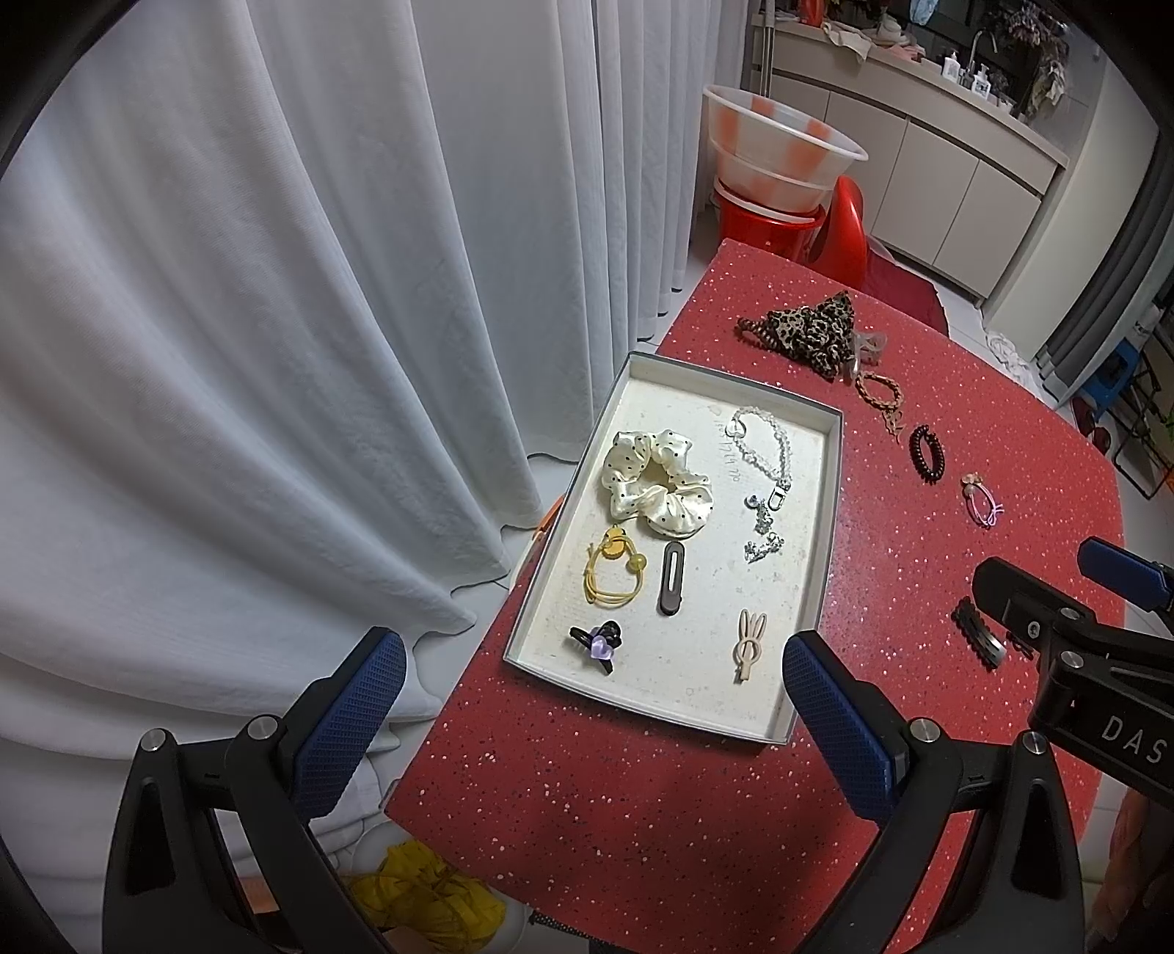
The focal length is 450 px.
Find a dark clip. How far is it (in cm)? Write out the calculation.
Location: (671, 576)
Opposite edges: (668, 616), (676, 541)
Size in pixels = √((676 - 668)² + (616 - 541)²) = 75 px
True size ≈ 6.0 cm
Depth = focal length · true size / size in pixels = 450 · 6.0 / 75 = 36.0 cm
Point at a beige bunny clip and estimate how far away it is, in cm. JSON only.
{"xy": [748, 642], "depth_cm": 31.7}
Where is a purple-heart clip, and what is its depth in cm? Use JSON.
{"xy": [598, 642], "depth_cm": 30.6}
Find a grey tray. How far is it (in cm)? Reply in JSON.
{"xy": [821, 558], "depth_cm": 32.5}
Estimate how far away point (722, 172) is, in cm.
95.9
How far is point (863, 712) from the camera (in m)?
0.07
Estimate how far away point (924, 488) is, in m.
0.36
